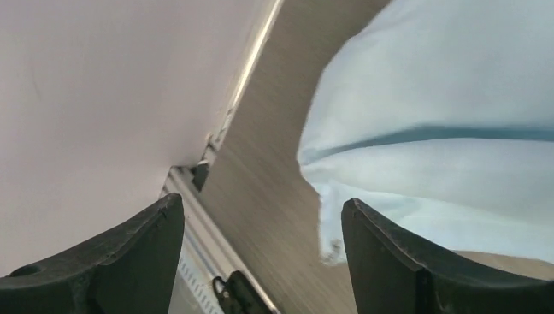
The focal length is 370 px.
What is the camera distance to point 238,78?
0.52 metres

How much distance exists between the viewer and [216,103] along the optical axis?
567mm

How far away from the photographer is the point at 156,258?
0.366ft

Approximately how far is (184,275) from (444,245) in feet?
1.40

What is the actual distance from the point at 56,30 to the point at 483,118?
1.359ft

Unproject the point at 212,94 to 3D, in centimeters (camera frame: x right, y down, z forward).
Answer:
(-9.9, -9.5, 56.4)

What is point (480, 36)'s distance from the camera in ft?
0.88

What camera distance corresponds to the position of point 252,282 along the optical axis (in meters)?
0.49

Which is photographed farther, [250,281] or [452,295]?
[250,281]

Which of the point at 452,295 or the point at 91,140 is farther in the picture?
the point at 91,140

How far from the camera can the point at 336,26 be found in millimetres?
390

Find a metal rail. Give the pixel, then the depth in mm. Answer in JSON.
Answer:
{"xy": [205, 243], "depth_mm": 557}

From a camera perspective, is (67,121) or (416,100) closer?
(416,100)

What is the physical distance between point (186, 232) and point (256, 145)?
0.21 meters

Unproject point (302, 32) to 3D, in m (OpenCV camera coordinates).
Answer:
(0.029, -0.142, 0.424)

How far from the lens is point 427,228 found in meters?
0.33

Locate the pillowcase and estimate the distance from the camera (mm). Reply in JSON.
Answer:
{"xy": [492, 122], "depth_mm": 259}

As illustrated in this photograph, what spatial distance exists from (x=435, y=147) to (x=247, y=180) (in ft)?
0.88

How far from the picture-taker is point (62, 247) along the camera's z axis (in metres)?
0.57
